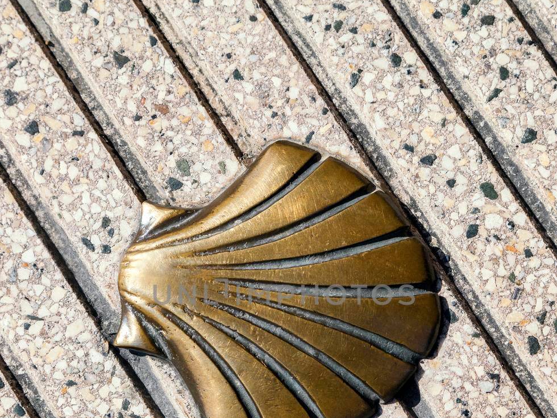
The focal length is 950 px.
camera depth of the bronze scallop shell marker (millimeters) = 303
